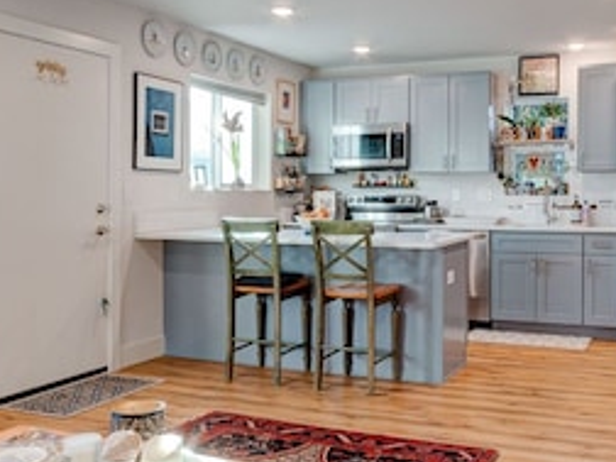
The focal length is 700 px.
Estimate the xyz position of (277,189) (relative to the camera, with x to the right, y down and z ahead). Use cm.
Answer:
(-25, -40, 673)

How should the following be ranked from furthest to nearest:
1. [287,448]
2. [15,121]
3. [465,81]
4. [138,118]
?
[465,81], [138,118], [15,121], [287,448]

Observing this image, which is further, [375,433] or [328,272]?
[328,272]

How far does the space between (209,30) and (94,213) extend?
5.89ft

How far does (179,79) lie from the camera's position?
17.7 ft

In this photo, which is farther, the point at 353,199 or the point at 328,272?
the point at 353,199

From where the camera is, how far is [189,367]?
5.01 metres

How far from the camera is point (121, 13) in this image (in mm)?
4868

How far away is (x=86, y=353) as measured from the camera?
15.6 feet

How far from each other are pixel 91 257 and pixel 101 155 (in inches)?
26.0

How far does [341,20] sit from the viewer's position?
5.10 meters

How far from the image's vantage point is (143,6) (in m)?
4.95

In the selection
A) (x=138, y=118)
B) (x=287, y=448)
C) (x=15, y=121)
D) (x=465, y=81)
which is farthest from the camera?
(x=465, y=81)

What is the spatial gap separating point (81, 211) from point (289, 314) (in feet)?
4.81

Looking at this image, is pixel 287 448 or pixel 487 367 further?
pixel 487 367

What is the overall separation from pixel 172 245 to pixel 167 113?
96 centimetres

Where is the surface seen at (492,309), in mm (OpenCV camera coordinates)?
(1603, 666, 5922)

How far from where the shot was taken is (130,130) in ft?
16.3

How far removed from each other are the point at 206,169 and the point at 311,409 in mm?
2575

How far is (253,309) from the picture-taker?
495cm

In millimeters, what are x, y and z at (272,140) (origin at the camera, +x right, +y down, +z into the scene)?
(-289, -843, 6557)

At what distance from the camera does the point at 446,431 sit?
3.51m

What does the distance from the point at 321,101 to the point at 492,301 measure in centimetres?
253
